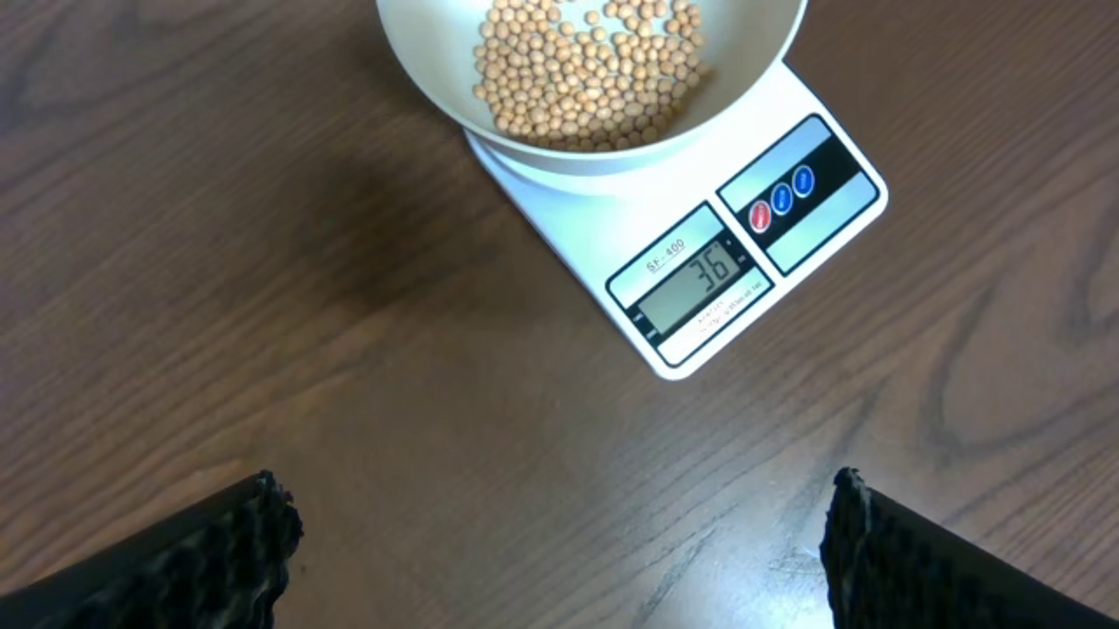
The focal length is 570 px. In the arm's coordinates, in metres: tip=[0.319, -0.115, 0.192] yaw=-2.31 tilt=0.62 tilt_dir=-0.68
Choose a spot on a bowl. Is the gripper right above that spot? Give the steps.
Bowl: pixel (432, 27)
Going straight down, the gripper lands at: (580, 442)
Gap right in the image: about -0.066 m
Gap up in the image: about 0.186 m
Image right, in the arm's axes = (cos(yaw), sin(yaw)) = (cos(-2.31), sin(-2.31)) = (-0.674, -0.739)
Image up, in the arm's axes = (-sin(yaw), cos(yaw)) = (0.739, -0.674)
Move = gap right * image right + gap up * image up = -0.066 * (-0.674, -0.739) + 0.186 * (0.739, -0.674) = (0.182, -0.077) m
Goal = tip + move = (0.319, -0.115) + (0.182, -0.077) = (0.501, -0.192) m
Length of the move = sqrt(0.182^2 + (-0.077)^2) = 0.198 m
Lined up (within 0.02 m)? 0.198 >= 0.02, so no
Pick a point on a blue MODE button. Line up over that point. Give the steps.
Blue MODE button: pixel (801, 175)
Going straight down, the gripper lands at: (580, 442)
Gap right in the image: about 0.112 m
Gap up in the image: about 0.135 m
Image right, in the arm's axes = (cos(yaw), sin(yaw)) = (cos(-2.31), sin(-2.31)) = (-0.674, -0.739)
Image up, in the arm's axes = (-sin(yaw), cos(yaw)) = (0.739, -0.674)
Move = gap right * image right + gap up * image up = 0.112 * (-0.674, -0.739) + 0.135 * (0.739, -0.674) = (0.024, -0.174) m
Goal = tip + move = (0.319, -0.115) + (0.024, -0.174) = (0.343, -0.289) m
Length of the move = sqrt(0.024^2 + (-0.174)^2) = 0.176 m
Already lined up (within 0.02 m)? 0.176 >= 0.02, so no
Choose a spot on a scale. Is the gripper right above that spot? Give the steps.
Scale: pixel (689, 236)
Going straight down, the gripper lands at: (580, 442)
Gap right in the image: about 0.055 m
Gap up in the image: about 0.103 m
Image right, in the arm's axes = (cos(yaw), sin(yaw)) = (cos(-2.31), sin(-2.31)) = (-0.674, -0.739)
Image up, in the arm's axes = (-sin(yaw), cos(yaw)) = (0.739, -0.674)
Move = gap right * image right + gap up * image up = 0.055 * (-0.674, -0.739) + 0.103 * (0.739, -0.674) = (0.039, -0.110) m
Goal = tip + move = (0.319, -0.115) + (0.039, -0.110) = (0.358, -0.225) m
Length of the move = sqrt(0.039^2 + (-0.110)^2) = 0.117 m
Lined up (within 0.02 m)? 0.117 >= 0.02, so no
